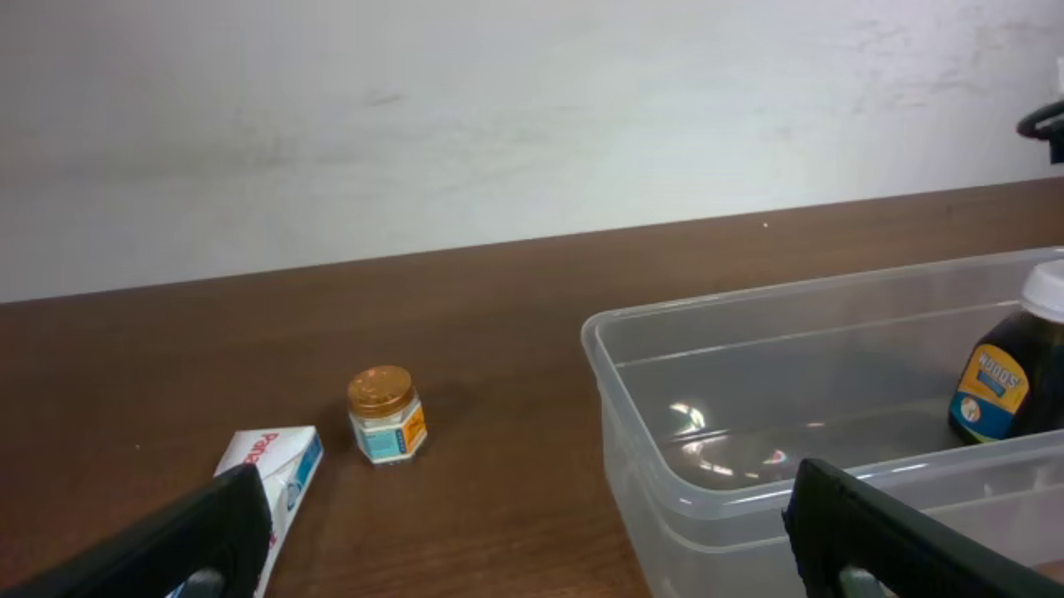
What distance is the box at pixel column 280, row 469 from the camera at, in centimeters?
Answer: The camera is 28.8 cm from the box at pixel column 280, row 469.
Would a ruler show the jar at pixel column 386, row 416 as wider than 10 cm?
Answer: no
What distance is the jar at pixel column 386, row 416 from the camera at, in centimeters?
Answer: Roughly 31.8 cm from the viewpoint.
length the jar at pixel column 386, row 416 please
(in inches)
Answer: I'd guess 2.4 in.
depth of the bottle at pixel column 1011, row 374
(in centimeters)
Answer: Maybe 28.5 cm.
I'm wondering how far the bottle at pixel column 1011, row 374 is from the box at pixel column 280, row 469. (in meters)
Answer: Estimated: 0.394 m.
